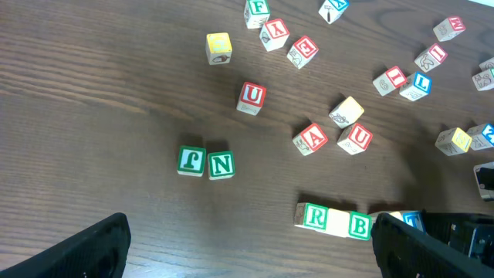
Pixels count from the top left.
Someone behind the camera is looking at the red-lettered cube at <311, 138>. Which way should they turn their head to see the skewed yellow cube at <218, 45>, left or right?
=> Left
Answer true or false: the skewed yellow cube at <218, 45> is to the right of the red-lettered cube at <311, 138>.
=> False
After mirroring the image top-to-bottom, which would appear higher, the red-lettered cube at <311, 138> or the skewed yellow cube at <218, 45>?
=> The red-lettered cube
